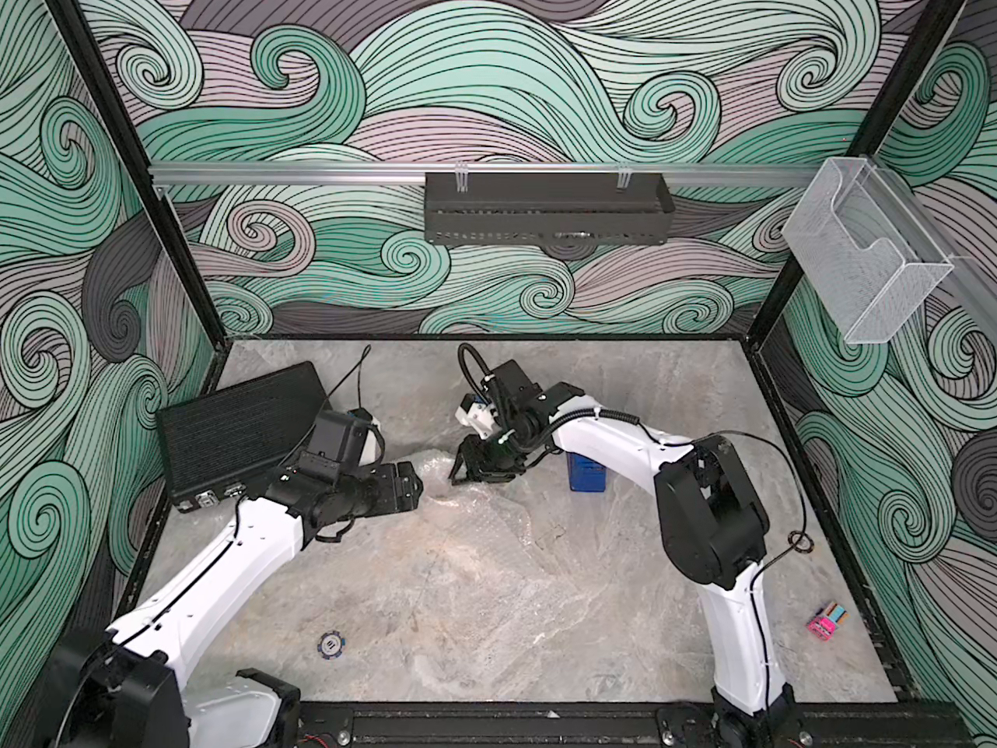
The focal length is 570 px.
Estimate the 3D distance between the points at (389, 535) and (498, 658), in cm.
26.0
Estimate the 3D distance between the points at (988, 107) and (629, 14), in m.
0.480
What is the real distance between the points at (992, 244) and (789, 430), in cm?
50.0
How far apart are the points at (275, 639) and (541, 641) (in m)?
0.393
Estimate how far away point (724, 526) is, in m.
0.561
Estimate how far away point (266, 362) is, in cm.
119.6
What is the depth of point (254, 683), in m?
0.650
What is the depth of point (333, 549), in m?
0.929
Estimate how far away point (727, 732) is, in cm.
65.7
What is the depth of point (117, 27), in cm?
81.2
